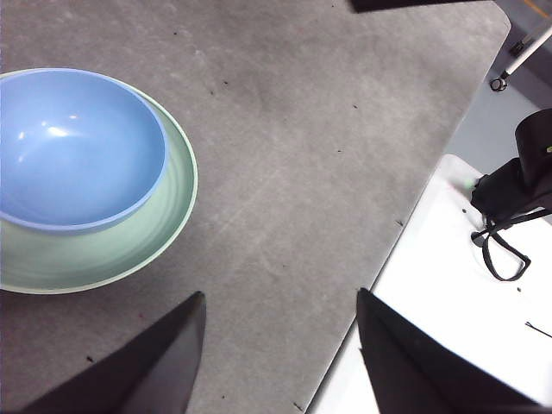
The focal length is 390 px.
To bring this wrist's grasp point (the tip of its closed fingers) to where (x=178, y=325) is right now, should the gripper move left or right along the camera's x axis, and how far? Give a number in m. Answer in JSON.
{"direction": "left", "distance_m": 0.027}

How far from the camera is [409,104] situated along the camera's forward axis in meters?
0.536

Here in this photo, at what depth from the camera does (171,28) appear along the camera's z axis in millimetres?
439

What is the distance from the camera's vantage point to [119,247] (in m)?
0.284

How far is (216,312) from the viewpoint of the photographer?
0.320 metres

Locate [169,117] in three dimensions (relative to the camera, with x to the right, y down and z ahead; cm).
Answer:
(-9.8, -7.8, 34.1)

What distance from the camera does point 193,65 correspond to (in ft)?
1.397

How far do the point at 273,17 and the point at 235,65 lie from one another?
0.381ft

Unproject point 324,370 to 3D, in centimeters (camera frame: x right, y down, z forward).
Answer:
(3.6, 13.7, 33.0)

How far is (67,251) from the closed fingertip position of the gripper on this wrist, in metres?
0.209

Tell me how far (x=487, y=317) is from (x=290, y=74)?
1.154ft

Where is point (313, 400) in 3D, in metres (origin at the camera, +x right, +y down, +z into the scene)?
(0.025, 0.155, 0.316)

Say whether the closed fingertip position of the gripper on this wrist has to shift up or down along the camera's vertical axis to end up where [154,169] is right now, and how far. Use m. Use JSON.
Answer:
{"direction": "up", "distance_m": 0.058}

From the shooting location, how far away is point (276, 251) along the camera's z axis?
0.365 metres

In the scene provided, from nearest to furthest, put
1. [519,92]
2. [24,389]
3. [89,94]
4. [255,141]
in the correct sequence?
[24,389] → [89,94] → [255,141] → [519,92]

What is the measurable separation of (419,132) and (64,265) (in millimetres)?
435

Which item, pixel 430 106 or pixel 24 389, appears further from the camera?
pixel 430 106

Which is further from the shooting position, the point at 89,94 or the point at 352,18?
the point at 352,18

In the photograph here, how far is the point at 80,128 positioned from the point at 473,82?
571mm

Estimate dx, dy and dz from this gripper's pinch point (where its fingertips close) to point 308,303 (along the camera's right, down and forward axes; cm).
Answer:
(2.2, 5.6, 22.9)

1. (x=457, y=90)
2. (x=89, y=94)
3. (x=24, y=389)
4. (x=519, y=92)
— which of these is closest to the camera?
(x=24, y=389)

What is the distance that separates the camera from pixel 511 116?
6.522 ft

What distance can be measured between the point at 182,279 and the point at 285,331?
0.097 meters

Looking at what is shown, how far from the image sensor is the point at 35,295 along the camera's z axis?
281mm

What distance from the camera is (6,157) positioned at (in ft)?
0.911

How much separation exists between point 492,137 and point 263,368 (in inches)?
74.17

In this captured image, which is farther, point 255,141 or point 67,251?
point 255,141
